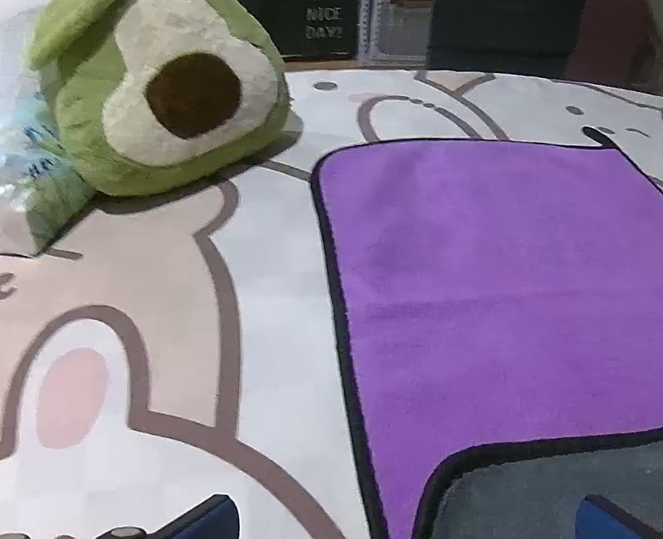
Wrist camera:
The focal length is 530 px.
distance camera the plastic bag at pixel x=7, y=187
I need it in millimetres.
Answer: 302 mm or so.
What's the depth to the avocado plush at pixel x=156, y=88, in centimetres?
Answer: Depth: 33.1 cm.
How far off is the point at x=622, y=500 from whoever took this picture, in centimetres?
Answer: Approximately 17.5 cm.
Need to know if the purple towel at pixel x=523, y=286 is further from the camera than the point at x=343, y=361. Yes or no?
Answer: Yes
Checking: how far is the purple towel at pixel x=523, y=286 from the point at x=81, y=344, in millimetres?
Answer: That's roughly 251 mm.
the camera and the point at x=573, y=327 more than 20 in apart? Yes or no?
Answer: No
